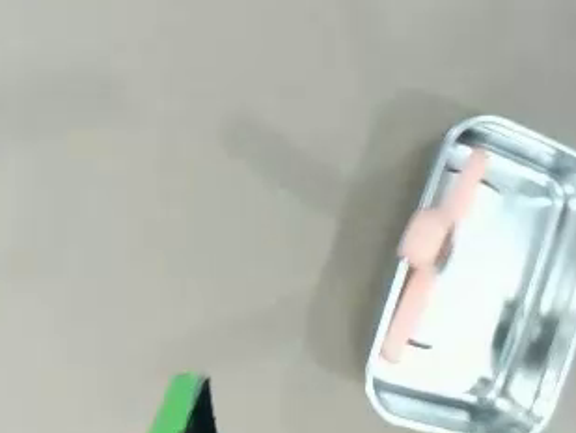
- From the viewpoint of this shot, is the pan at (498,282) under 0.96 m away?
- Yes
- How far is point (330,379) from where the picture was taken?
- Point (330,379) sits about 0.421 m away.
